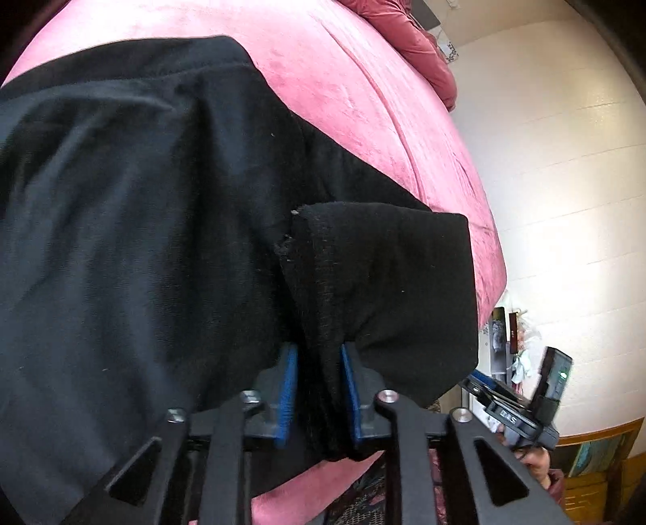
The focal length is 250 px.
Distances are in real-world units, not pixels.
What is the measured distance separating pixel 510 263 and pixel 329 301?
188.7cm

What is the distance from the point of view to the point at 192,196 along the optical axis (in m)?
0.103

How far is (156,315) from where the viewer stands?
0.088 meters

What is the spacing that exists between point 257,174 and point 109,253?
85 mm

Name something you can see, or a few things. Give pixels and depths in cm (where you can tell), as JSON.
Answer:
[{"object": "pink duvet", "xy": [420, 49]}, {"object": "pink bed", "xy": [363, 93], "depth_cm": 26.1}, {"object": "white wall", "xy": [565, 182]}]

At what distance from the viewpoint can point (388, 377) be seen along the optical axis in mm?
148

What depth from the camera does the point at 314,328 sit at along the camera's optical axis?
4.52 inches

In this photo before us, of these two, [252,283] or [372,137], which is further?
[372,137]

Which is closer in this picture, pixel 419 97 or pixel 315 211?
pixel 315 211

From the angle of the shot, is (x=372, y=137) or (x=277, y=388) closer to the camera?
(x=277, y=388)

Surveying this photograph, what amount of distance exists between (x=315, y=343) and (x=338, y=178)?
0.113 meters

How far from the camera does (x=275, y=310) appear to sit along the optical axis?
0.411 ft

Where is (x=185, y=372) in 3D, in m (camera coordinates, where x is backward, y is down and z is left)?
(-0.093, 0.040, 0.057)

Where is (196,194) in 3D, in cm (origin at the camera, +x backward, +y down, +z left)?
(-10.5, -4.2, 5.8)

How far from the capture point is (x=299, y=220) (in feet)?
0.376

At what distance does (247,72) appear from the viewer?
0.123 meters

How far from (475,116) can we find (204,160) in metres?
2.249

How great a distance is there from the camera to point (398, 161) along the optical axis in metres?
0.275
